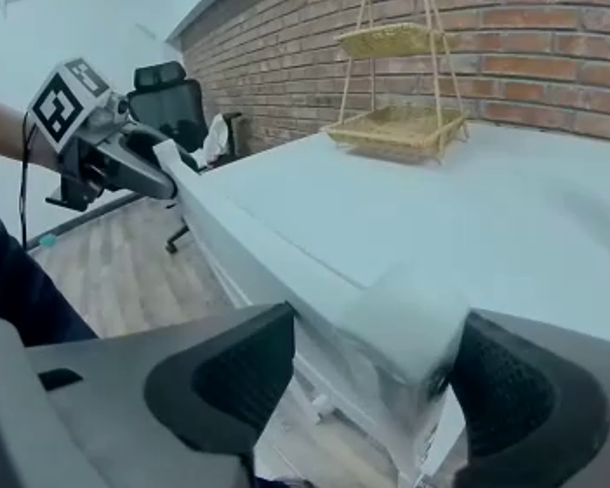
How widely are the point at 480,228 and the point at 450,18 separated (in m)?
0.613

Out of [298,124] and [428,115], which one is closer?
[428,115]

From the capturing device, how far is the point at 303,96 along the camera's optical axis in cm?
105.5

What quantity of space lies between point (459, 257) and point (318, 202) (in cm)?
19.8

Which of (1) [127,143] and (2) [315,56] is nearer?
(1) [127,143]

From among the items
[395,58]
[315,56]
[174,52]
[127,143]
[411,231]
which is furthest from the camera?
[174,52]

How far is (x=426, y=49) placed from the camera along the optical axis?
314mm

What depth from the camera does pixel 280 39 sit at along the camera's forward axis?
98.3cm

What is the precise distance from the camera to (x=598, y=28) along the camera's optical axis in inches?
7.91

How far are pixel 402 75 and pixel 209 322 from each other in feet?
2.713

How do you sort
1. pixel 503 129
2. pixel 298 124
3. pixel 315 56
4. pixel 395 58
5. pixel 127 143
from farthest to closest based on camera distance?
pixel 298 124 → pixel 315 56 → pixel 395 58 → pixel 503 129 → pixel 127 143

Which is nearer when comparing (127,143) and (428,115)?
(127,143)

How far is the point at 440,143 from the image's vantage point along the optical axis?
36.0 cm

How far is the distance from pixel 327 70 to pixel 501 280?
97.7 centimetres

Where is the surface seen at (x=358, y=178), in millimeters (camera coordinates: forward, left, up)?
(393, -81, 101)

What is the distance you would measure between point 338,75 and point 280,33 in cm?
41.4

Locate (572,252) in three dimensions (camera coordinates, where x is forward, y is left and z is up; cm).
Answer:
(17.3, -24.5, -2.3)

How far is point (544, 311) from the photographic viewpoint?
0.148 metres

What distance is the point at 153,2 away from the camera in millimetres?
1772

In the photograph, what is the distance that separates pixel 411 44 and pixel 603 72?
0.457 meters

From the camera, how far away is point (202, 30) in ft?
5.173

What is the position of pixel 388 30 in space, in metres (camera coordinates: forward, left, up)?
(0.297, -0.112, 0.317)

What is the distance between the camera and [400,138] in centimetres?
36.2
